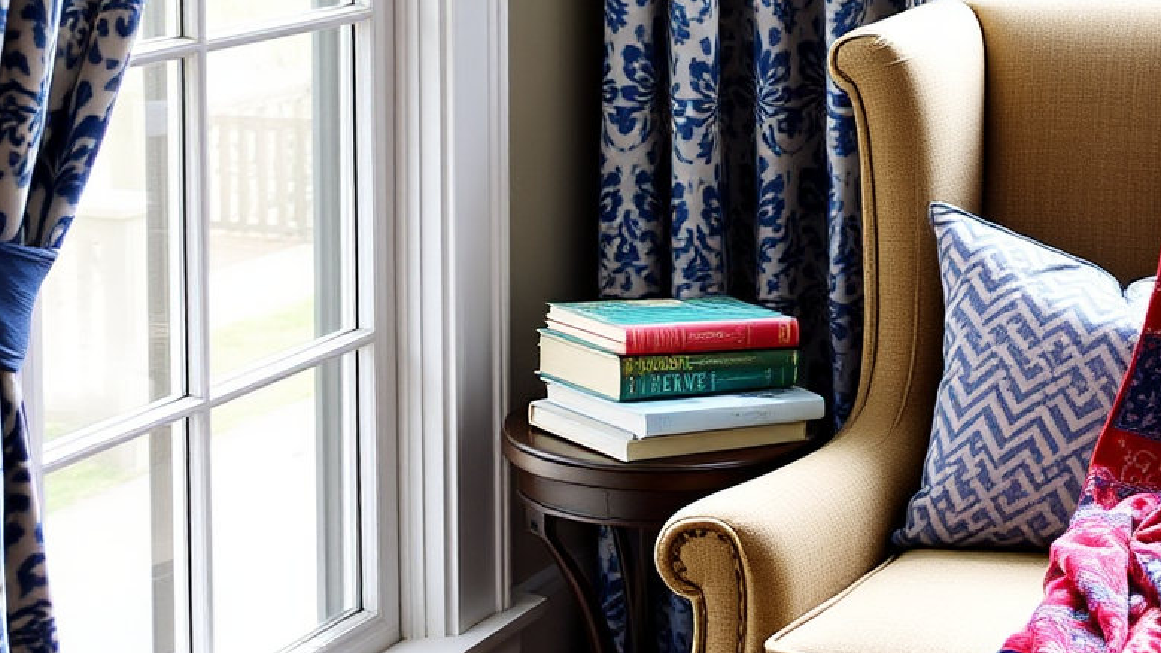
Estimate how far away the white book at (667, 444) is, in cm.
239.3
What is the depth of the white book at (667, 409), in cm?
238.9
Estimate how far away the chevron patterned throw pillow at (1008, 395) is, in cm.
232.2
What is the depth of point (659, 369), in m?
2.428
